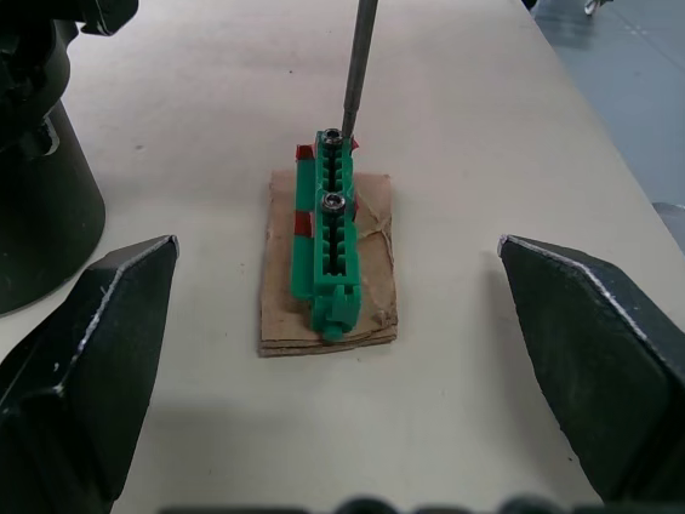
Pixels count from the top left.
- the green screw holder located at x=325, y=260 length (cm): 4.5
